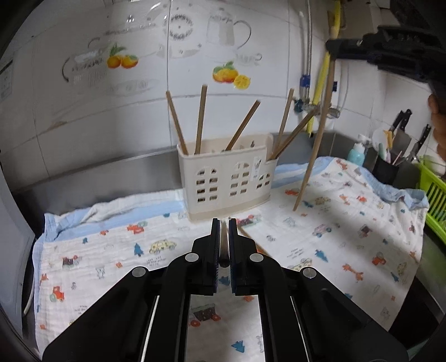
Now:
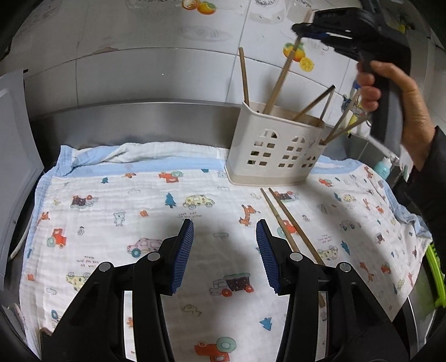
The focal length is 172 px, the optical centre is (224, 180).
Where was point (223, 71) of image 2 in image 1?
[160, 117]
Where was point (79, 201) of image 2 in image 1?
[68, 262]
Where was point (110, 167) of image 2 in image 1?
[87, 228]
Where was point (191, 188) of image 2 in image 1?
[155, 235]
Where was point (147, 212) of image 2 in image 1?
[121, 263]
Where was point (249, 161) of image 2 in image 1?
[198, 200]
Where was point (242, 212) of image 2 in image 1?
hidden
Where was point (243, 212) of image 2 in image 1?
hidden
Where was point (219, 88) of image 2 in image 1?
[162, 135]
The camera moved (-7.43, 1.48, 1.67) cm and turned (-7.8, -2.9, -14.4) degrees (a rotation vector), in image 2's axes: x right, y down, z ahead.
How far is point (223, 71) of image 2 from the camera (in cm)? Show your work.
Match in image 1: (160, 117)
Lens distortion: too large to triangulate
Depth ≈ 29.3 cm
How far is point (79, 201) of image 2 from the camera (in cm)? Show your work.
Match in image 1: (68, 262)
Lens distortion: too large to triangulate
Depth ≈ 20.8 cm
